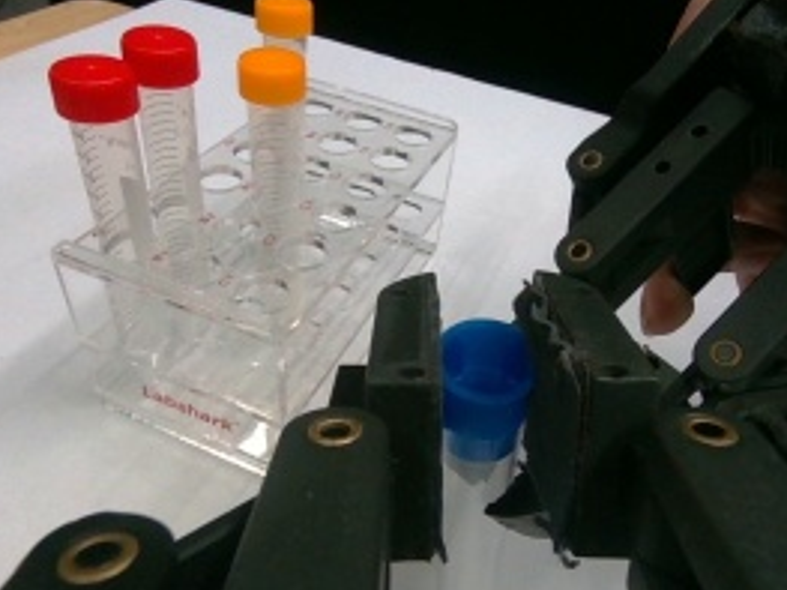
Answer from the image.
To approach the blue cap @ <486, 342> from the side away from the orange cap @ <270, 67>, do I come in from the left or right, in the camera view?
right
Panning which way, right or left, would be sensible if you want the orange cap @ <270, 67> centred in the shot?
left
